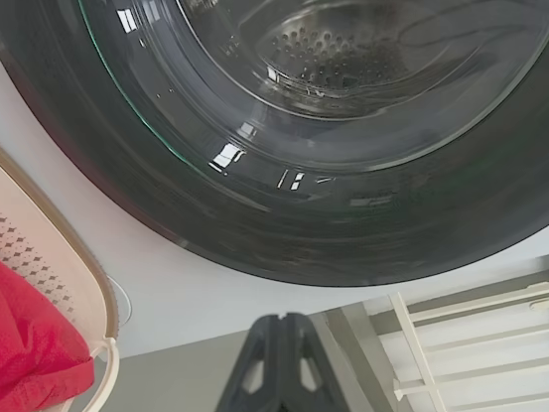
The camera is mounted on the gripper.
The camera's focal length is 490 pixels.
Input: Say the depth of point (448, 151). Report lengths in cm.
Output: 42.6
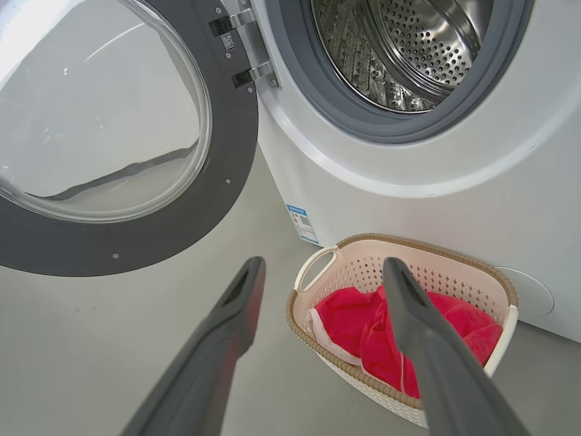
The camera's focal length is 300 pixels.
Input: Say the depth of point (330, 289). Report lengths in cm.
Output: 53.5
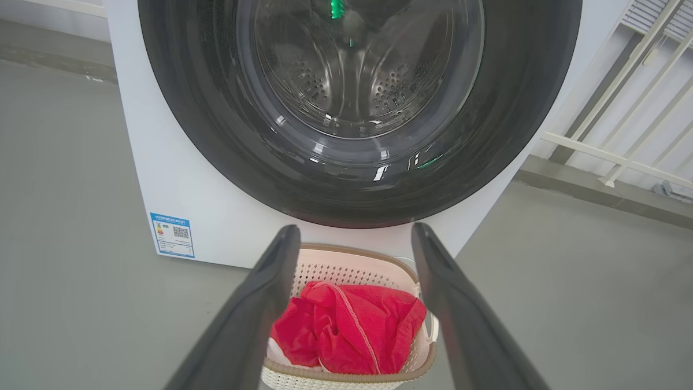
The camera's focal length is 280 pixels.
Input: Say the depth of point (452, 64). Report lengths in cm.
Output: 38.8
